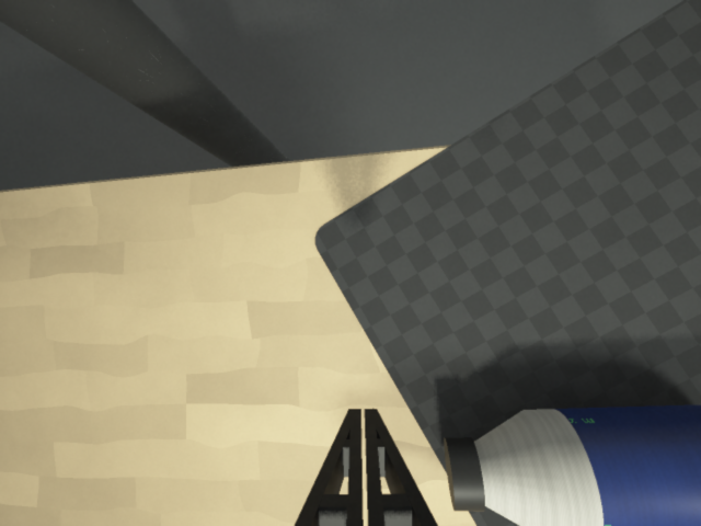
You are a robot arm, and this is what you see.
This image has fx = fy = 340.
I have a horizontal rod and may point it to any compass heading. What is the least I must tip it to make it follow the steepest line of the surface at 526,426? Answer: 79 deg
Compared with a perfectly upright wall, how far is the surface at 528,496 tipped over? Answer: 62 deg
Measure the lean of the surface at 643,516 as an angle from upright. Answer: 88 deg
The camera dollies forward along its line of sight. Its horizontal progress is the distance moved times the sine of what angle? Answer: 8 deg
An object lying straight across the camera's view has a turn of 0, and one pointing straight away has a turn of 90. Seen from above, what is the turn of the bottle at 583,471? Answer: 5 deg
